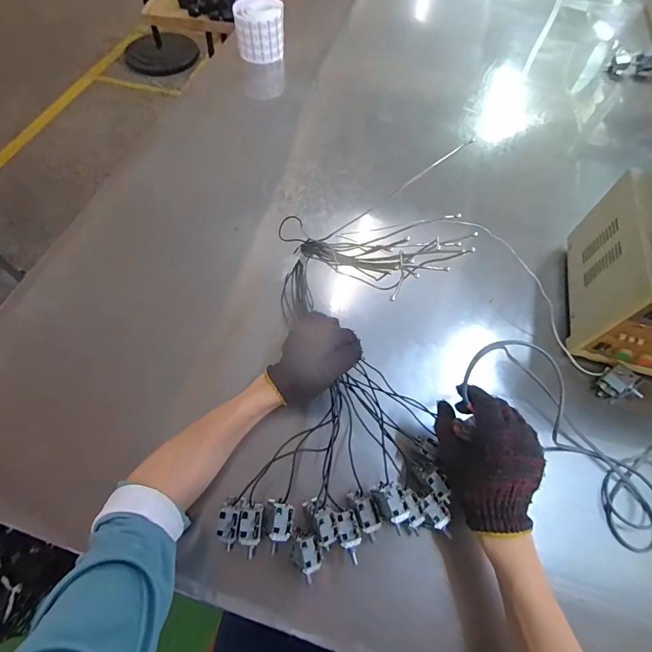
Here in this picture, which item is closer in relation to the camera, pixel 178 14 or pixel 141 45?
pixel 178 14

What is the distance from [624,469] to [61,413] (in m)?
1.02

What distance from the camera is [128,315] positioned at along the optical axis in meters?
0.87

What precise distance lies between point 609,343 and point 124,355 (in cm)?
97.3

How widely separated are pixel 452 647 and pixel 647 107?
4.662 feet

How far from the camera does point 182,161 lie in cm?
87.1

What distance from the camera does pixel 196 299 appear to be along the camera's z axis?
0.99 m

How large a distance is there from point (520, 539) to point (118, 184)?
896 millimetres

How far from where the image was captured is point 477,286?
0.67m

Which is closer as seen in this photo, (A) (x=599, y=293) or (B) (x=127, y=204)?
(A) (x=599, y=293)

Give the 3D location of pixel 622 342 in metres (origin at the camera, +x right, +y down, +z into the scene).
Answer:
(0.438, 0.025, 0.559)

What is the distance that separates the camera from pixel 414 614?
0.44 m

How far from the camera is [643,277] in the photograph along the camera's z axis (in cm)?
49.0

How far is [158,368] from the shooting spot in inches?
37.87

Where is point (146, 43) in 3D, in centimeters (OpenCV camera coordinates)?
(-106.4, -167.7, 216.2)

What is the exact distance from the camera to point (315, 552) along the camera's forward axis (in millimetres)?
415

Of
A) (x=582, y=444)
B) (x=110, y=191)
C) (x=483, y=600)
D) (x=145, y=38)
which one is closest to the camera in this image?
(x=483, y=600)

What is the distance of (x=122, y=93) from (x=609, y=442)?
2.62m

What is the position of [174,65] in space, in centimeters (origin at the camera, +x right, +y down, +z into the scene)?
(-94.8, -162.5, 228.0)

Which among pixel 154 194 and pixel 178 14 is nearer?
pixel 154 194

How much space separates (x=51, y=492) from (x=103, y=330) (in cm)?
36.3

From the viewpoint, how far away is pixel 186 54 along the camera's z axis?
2.28 meters

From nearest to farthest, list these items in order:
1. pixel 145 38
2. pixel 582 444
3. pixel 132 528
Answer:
pixel 132 528
pixel 582 444
pixel 145 38
